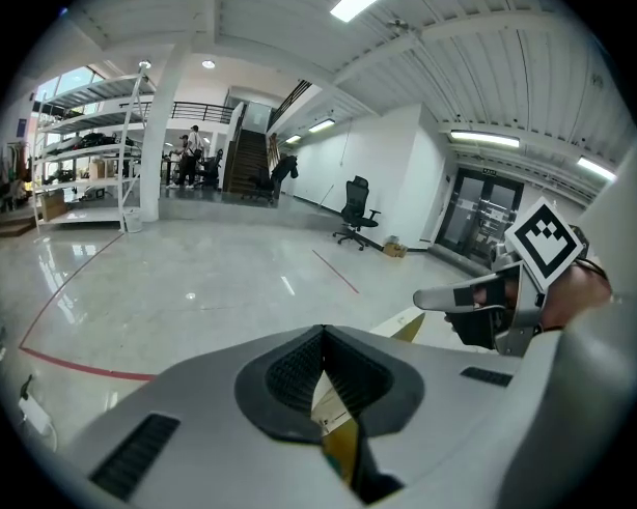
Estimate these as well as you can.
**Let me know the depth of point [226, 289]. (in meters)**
About 0.945 meters from the camera.

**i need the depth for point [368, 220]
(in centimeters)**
Approximately 245.5 centimeters.

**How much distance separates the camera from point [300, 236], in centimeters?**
Maybe 234.1 centimeters.

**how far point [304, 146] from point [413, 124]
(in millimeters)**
4275 millimeters or so.

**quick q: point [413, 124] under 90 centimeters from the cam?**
nope

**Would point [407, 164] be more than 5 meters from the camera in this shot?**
nope

